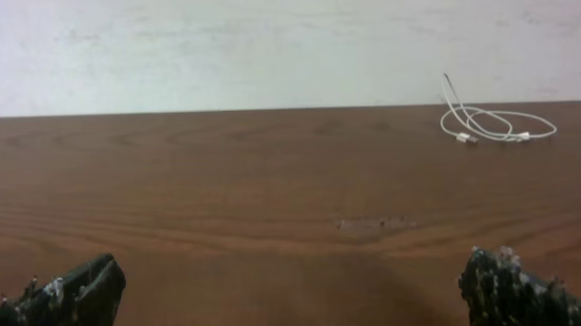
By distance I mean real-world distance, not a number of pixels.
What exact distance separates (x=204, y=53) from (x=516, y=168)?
19.43 inches

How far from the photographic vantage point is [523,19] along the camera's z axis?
1.717 feet

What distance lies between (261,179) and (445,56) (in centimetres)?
37.0

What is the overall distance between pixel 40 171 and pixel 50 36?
0.261 m

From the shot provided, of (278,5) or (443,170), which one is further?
(278,5)

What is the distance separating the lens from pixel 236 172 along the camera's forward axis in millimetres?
453

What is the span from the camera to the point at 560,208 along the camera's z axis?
1.176 feet

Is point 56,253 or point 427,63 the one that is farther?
point 427,63

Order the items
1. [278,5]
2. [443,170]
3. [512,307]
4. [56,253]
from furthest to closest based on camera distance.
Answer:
[278,5], [443,170], [56,253], [512,307]

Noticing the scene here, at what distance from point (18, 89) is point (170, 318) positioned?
24.40 inches

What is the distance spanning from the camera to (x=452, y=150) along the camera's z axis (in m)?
0.469

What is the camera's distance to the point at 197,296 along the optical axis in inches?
11.41

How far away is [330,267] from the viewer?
1.017ft

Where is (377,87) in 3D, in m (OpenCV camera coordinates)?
(0.150, -0.131, 0.594)

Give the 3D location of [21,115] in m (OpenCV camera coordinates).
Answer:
(-0.536, -0.095, 0.669)

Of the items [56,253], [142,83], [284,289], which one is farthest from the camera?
[142,83]

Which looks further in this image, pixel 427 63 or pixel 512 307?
pixel 427 63

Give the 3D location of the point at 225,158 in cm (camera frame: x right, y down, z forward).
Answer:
(-9.2, -0.6, 48.4)

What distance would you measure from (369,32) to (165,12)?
1.086 ft

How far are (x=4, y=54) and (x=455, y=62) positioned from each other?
2.590ft

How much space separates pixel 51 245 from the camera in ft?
1.153

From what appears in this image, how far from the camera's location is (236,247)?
336 millimetres

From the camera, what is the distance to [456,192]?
390 mm
